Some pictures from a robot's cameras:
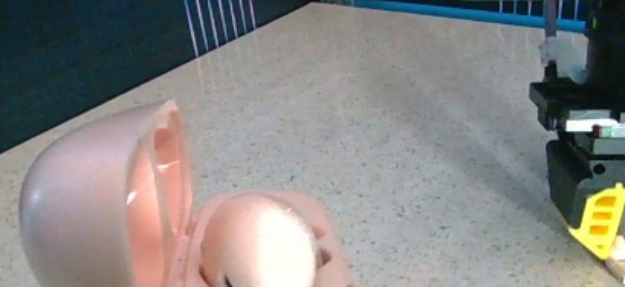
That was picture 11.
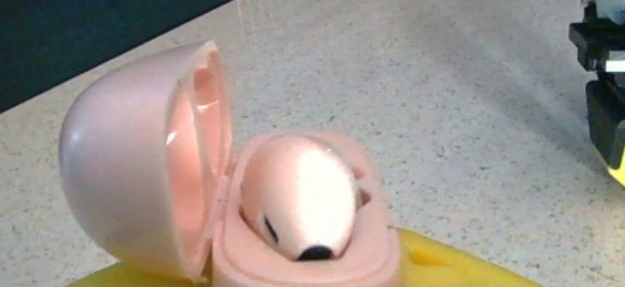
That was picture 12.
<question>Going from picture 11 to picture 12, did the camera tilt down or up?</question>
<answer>Down</answer>
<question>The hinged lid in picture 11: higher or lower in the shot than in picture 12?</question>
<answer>Lower</answer>
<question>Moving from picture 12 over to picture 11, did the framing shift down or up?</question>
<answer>Up</answer>
